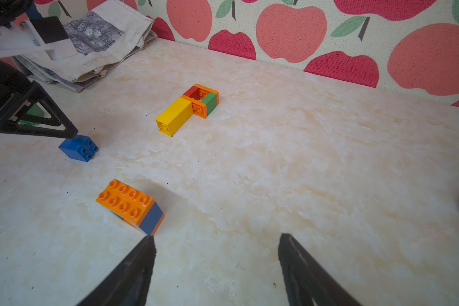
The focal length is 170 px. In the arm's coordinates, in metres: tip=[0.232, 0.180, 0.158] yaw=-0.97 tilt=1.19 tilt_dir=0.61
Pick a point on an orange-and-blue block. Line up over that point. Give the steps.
Orange-and-blue block: at (128, 202)
Where the gripper would land: (219, 280)
Error right in the picture ≈ -0.108 m
Error up in the picture ≈ 0.065 m
Picture right, in the arm's axes = (cos(yaw), sin(yaw)) = (cos(-0.97), sin(-0.97)) = (0.565, -0.825)
Picture up, in the arm's axes = (-sin(yaw), cos(yaw)) = (0.825, 0.565)
Move = error right × picture right + error up × picture up = -0.108 × (0.565, -0.825) + 0.065 × (0.825, 0.565) = (-0.007, 0.126) m
Goal = tip + move = (0.232, 0.180) + (-0.007, 0.126) = (0.225, 0.306) m
Length of the move = √((-0.007)² + 0.126²) = 0.126 m
Lined up before moving (within 0.02 m)? 0.126 ≥ 0.02, so no
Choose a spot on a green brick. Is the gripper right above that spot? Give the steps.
Green brick: at (33, 114)
Where the gripper would land: (219, 280)
Error right in the picture ≈ -0.211 m
Error up in the picture ≈ 0.129 m
Picture right, in the arm's axes = (cos(yaw), sin(yaw)) = (cos(-0.97), sin(-0.97)) = (0.565, -0.825)
Picture up, in the arm's axes = (-sin(yaw), cos(yaw)) = (0.825, 0.565)
Move = error right × picture right + error up × picture up = -0.211 × (0.565, -0.825) + 0.129 × (0.825, 0.565) = (-0.013, 0.247) m
Goal = tip + move = (0.232, 0.180) + (-0.013, 0.247) = (0.219, 0.427) m
Length of the move = √((-0.013)² + 0.247²) = 0.247 m
Lined up (within 0.02 m)? 0.247 ≥ 0.02, so no
